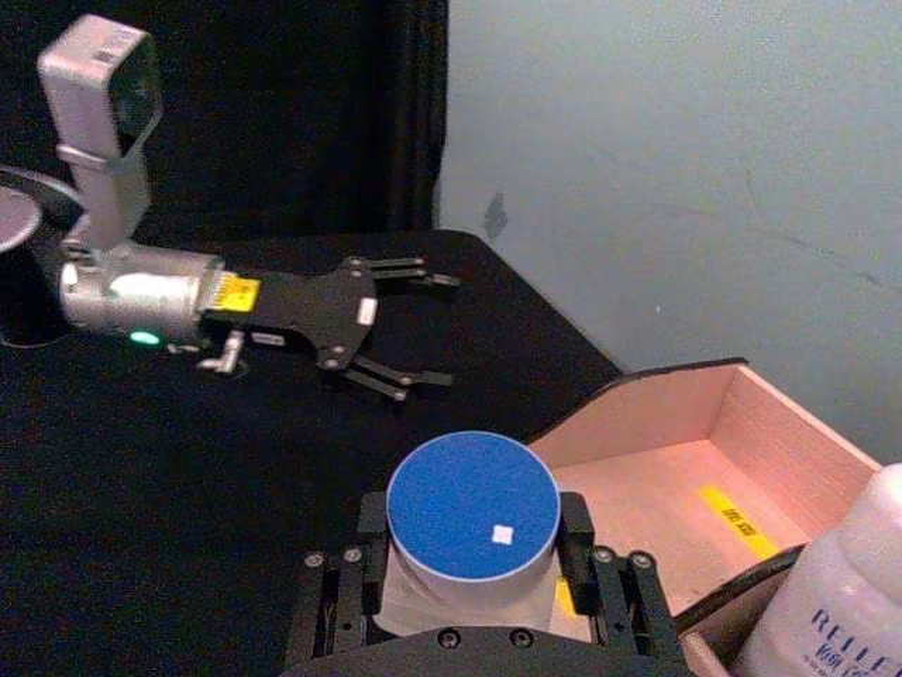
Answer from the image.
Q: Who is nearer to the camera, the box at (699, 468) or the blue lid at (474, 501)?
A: blue lid
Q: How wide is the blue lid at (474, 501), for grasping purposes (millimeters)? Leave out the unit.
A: 45
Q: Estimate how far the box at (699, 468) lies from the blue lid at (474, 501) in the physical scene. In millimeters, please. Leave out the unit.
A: 215
